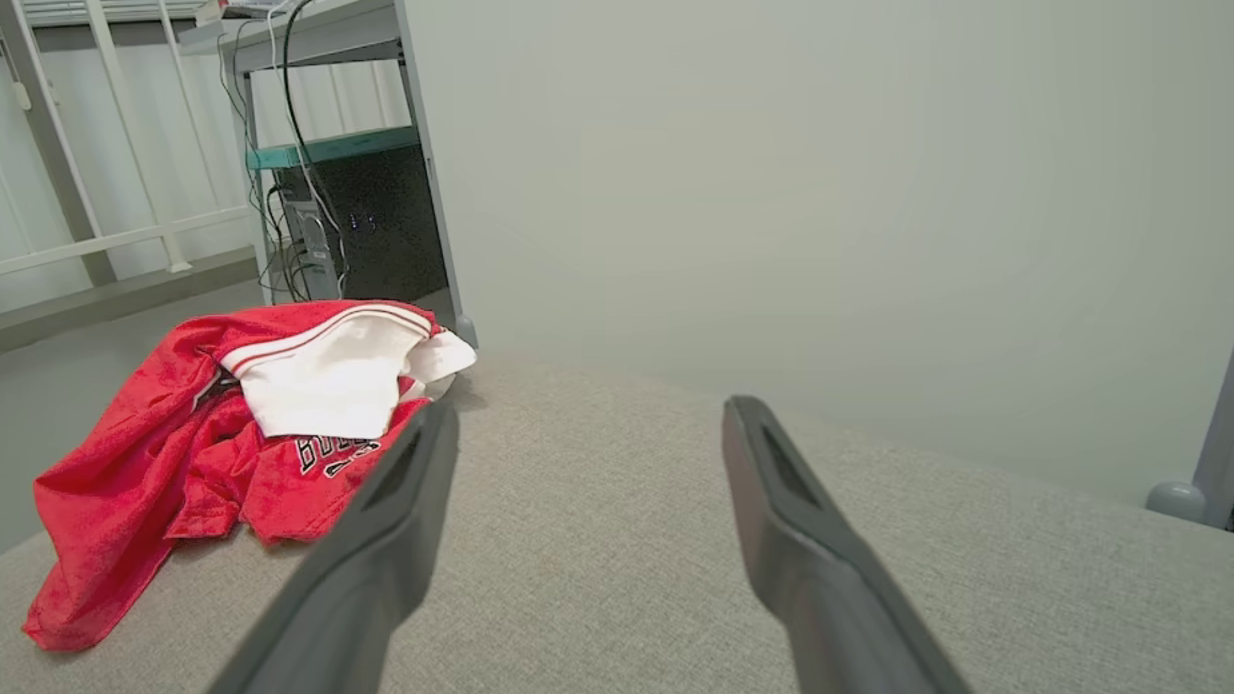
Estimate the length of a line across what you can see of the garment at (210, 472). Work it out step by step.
Real span: about 26.3 cm
Endpoints: (50, 649), (367, 301)
Apparent span = sqrt((367 - 50)^2 + (649 - 301)^2) = 471 px
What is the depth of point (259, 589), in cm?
33.3
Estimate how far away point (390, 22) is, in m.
1.039
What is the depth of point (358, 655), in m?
0.069
